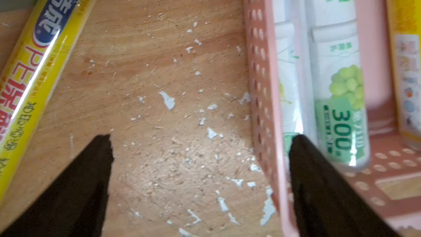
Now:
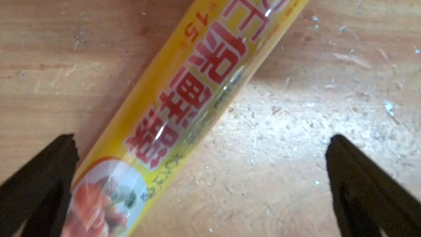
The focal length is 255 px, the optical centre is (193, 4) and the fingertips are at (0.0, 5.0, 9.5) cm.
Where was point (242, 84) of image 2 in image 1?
[39, 107]
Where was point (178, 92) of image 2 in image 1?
out of view
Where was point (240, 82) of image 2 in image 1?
[35, 107]
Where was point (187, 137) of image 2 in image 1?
[4, 146]
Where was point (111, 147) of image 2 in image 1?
out of view
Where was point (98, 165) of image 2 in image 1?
out of view
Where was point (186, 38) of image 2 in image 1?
out of view
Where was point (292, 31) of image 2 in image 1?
[80, 71]
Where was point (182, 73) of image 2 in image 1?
out of view
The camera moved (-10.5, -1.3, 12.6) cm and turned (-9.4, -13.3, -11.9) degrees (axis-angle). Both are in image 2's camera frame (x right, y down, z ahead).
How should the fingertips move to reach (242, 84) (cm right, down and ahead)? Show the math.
Same point in image 1: (39, 107)
Lens distortion: small
Without the rotation = (39, 107) rotated by (9.4, 13.3, 11.9) degrees = (104, 30)
Disparity in x = 104 - 242 = -138 px
Pixels from centre = 104 - 193 = -89 px
Depth = (focal length * move right - pixels from centre * move ahead) / disparity = (255 * (-10.5) - (-89) * 12.6) / (-138) = (-2677.5 - (-1121.4)) / (-138) = -1556.1 / (-138) = 11.3 cm
Right of the camera ~ 2.1 cm
Down from the camera ~ 3.3 cm
From the fingertips = (right, down, depth) - fingertips = (2.1, 3.3, 11.3) - (0.0, 5.0, 9.5) = (2.1, -1.7, 1.8) cm
Between the fingers? no
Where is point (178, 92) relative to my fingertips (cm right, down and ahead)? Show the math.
Same point in image 1: out of view, so can't triangulate
Depth by eye ~ 10.3 cm
Right of the camera ~ -0.6 cm
Down from the camera ~ 3.3 cm
From the fingertips = (right, down, depth) - fingertips = (-0.6, 3.3, 10.3) - (0.0, 5.0, 9.5) = (-0.6, -1.7, 0.8) cm
Between the fingers? maybe
